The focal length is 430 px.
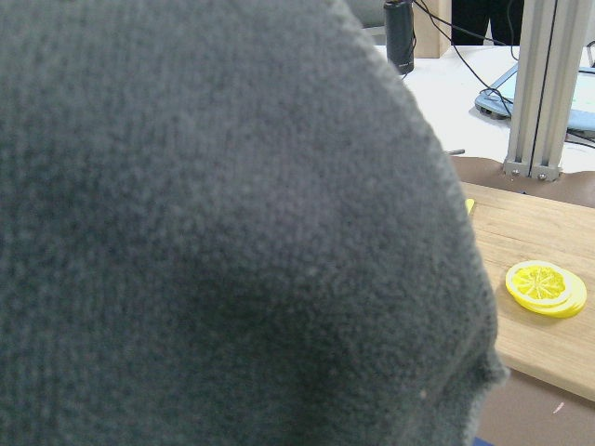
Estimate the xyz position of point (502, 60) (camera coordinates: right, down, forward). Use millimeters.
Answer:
(525, -415, 1106)

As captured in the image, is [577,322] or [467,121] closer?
[577,322]

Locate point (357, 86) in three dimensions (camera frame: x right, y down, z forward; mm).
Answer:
(15, -35, 110)

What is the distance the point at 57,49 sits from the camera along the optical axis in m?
0.090

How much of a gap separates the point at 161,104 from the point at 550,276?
1.455ft

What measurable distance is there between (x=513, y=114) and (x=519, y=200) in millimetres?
110

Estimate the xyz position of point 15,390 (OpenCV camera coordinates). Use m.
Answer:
(-0.062, 0.037, 0.094)

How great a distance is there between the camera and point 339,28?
10.9cm

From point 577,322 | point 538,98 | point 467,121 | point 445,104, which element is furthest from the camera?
point 445,104

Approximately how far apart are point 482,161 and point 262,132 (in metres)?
0.608

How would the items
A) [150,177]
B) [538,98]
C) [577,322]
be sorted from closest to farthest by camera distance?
[150,177] < [577,322] < [538,98]

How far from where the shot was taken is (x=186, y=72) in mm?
99

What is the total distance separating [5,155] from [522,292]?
1.454 ft

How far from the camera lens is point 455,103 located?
0.997 meters

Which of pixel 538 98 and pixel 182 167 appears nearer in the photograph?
pixel 182 167

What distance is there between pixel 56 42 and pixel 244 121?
0.043 meters

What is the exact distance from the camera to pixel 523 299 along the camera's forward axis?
414 mm

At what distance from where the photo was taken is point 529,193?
566 millimetres

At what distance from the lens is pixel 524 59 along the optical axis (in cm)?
50.0

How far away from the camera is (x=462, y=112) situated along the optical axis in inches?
37.72

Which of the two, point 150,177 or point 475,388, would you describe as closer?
point 150,177

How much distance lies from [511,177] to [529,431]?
35.0 centimetres

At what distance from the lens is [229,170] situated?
0.103 m
